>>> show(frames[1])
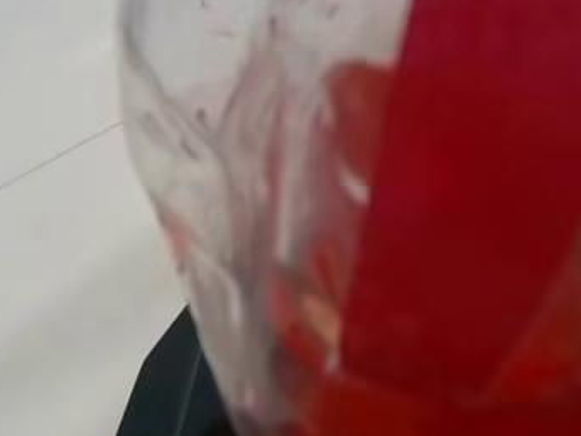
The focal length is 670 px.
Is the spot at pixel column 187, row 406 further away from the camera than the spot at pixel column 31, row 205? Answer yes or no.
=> no
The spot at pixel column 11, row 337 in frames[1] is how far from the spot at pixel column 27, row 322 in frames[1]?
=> 0.6 centimeters
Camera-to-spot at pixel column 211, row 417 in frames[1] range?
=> 6.7 centimeters
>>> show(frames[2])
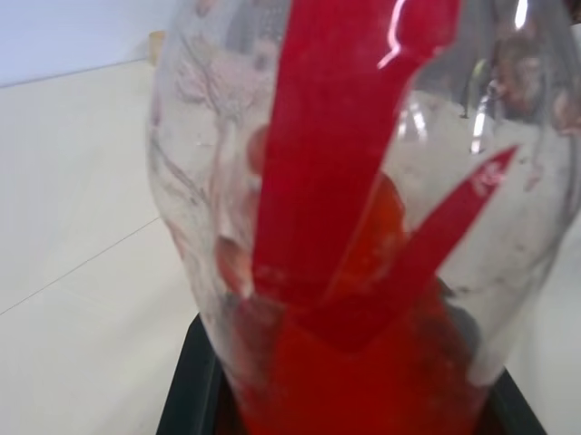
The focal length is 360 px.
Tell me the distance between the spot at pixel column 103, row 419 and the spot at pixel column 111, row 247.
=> 12.0 centimeters
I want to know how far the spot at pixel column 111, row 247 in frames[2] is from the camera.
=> 24.9 centimeters
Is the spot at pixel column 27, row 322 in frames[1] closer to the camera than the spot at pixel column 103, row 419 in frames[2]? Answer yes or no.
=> no
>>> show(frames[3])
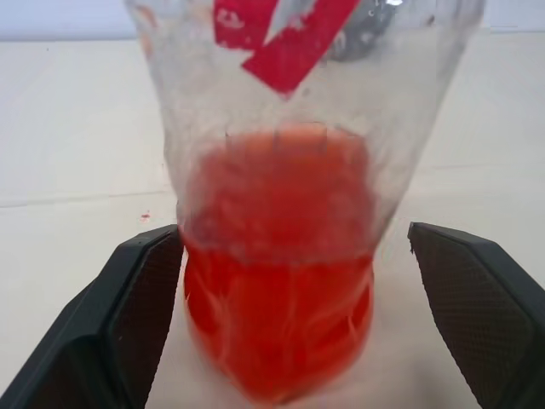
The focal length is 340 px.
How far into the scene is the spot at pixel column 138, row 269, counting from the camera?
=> 6.8 centimeters
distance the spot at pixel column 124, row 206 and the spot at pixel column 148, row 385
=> 12.1 centimeters
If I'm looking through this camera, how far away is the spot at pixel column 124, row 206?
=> 17.4 centimeters
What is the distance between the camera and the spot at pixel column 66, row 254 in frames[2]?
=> 24.0 centimeters
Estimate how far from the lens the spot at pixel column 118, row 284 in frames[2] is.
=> 22.4 centimeters
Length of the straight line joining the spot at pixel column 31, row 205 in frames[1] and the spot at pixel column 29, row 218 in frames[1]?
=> 0.7 centimeters
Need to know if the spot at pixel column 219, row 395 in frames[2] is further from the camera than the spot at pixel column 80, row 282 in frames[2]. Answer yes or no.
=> no
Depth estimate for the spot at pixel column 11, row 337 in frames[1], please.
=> 21.0 centimeters
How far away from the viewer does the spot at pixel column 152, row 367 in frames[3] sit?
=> 7.4 centimeters
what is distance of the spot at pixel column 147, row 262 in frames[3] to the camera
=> 7.2 centimeters
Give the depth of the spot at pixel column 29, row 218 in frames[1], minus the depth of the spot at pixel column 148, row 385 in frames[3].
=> 17.4 centimeters
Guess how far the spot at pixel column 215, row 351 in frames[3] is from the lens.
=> 8.2 centimeters
